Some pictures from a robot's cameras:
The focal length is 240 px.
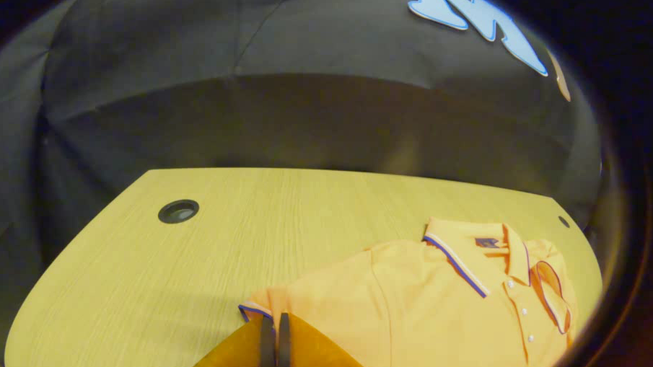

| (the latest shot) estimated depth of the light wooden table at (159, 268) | 14.9 cm |
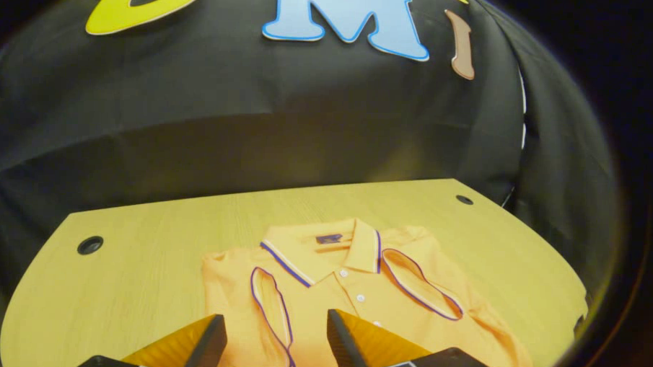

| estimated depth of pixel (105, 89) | 25.3 cm |
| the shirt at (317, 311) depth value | 19.8 cm |
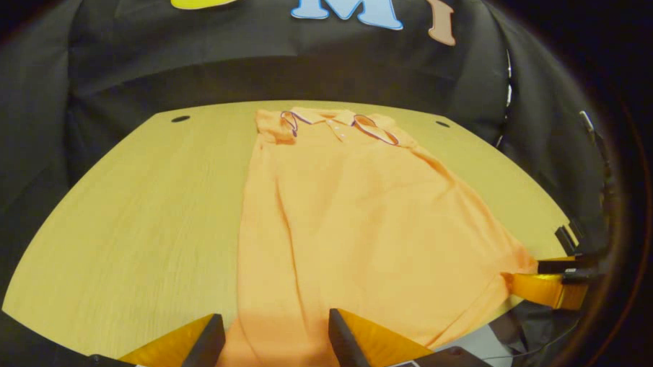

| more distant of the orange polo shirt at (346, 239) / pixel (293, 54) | pixel (293, 54) |
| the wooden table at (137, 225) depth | 19.6 cm |
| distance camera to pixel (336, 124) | 52.8 cm |
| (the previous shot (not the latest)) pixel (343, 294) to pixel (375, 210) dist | 23.8 cm |
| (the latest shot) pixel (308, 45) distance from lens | 63.2 cm |
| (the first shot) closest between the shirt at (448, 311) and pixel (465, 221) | the shirt at (448, 311) |
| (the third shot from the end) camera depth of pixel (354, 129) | 35.7 cm |
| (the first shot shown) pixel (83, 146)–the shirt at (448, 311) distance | 70.8 cm |
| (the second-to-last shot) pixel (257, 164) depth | 44.1 cm |
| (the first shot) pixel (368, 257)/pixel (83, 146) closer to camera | pixel (368, 257) |
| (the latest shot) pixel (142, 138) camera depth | 41.4 cm |
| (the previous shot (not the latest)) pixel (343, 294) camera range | 22.4 cm |
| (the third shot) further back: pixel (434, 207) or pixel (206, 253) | pixel (434, 207) |
